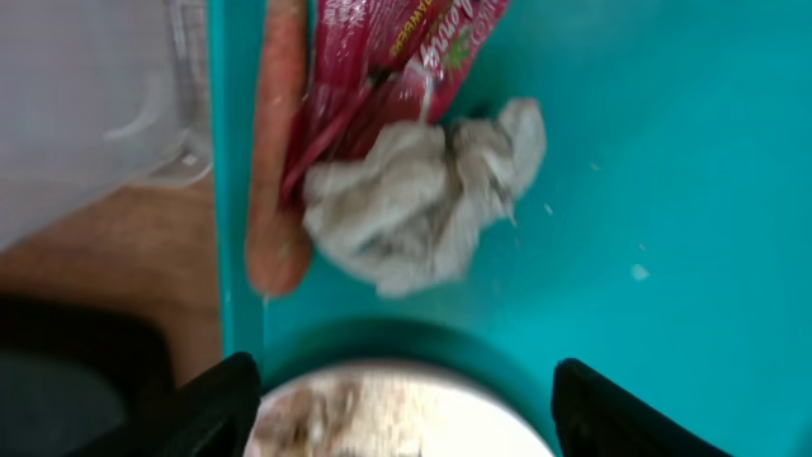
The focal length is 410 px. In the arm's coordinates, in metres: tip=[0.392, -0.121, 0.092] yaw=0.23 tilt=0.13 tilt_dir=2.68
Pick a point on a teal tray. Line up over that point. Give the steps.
Teal tray: pixel (669, 80)
Going straight down, the gripper lands at: (420, 270)
Error right in the image ~ 0.086 m
Error up in the image ~ 0.064 m
Image right, in the arm's axes = (cos(yaw), sin(yaw)) = (cos(0.23), sin(0.23)) = (0.974, 0.228)
Image up, in the arm's axes = (-sin(yaw), cos(yaw)) = (-0.228, 0.974)
Move = error right * image right + error up * image up = 0.086 * (0.974, 0.228) + 0.064 * (-0.228, 0.974) = (0.069, 0.082) m
New position = tip + move = (0.392, -0.121) + (0.069, 0.082) = (0.461, -0.039) m
Length of the move = sqrt(0.069**2 + 0.082**2) = 0.107 m
Lined up to begin with (within 0.02 m)? 0.107 >= 0.02, so no
